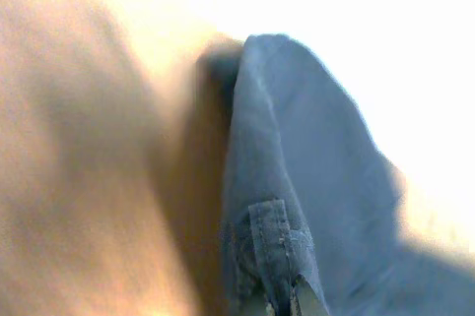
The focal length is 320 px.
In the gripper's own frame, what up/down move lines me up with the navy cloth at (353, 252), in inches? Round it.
7 inches down
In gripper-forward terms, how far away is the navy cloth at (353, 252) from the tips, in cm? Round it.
about 25 centimeters
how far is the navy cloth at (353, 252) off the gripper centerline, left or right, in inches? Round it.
4 inches to the right
